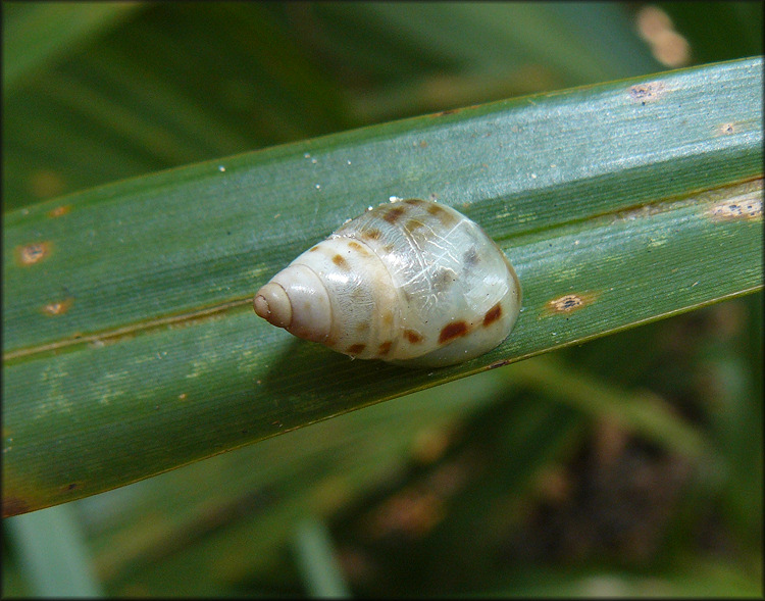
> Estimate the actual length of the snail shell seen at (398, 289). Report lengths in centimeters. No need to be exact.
2 cm
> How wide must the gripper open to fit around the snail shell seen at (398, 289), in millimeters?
13 mm
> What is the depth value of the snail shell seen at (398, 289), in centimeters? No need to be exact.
6 cm
